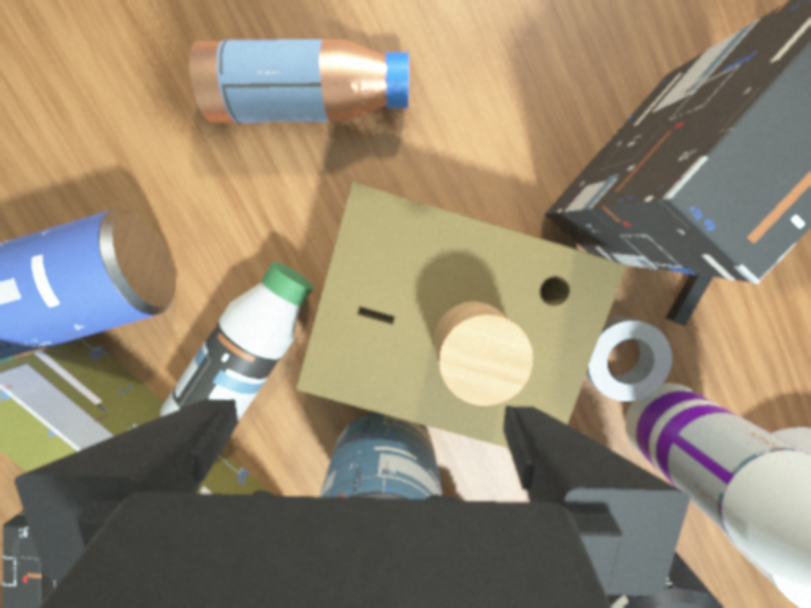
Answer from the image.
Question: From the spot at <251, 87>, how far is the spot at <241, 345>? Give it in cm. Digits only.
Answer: 14.6

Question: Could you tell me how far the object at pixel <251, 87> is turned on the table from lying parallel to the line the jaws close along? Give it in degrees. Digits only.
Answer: 2

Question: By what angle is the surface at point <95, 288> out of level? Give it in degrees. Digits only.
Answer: 17

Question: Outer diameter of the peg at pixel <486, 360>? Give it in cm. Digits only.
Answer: 4.3

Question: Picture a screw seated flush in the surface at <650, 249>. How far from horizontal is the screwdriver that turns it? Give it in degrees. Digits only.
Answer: 0

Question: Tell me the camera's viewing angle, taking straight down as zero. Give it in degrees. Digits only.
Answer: 9

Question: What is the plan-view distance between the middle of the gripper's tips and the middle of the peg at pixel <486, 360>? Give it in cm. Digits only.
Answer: 4.9

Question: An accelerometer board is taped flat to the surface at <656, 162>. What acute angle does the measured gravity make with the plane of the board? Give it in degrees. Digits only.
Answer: 0

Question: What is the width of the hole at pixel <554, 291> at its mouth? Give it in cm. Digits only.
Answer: 1.7

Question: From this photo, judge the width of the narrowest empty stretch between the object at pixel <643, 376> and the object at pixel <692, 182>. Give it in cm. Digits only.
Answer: 4.2

